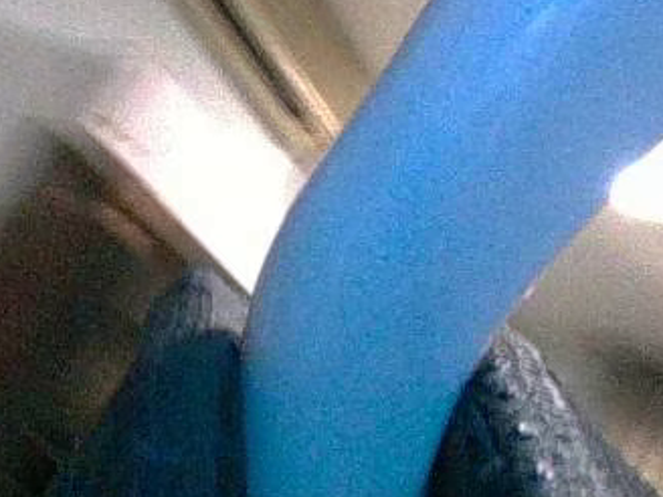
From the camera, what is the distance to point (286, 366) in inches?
2.85

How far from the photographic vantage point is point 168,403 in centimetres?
7.1

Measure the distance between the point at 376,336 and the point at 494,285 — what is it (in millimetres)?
11

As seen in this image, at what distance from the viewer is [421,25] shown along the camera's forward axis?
0.243 ft

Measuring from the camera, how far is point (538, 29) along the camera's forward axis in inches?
2.65

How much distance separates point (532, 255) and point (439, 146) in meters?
0.013

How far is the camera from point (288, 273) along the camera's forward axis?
0.241ft

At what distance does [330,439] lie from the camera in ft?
0.235

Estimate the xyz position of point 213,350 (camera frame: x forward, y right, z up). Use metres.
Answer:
(0.079, -0.012, -0.010)

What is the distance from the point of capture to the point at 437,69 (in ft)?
0.229

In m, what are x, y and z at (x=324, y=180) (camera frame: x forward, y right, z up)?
(0.074, -0.001, 0.006)

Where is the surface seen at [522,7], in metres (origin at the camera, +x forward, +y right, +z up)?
(0.068, 0.015, 0.019)

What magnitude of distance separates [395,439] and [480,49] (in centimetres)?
3.4

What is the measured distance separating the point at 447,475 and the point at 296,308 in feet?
0.064

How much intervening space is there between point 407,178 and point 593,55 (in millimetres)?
18

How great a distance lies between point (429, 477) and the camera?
7.4cm

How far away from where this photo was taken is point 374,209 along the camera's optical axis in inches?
2.73

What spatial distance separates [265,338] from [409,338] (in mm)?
13
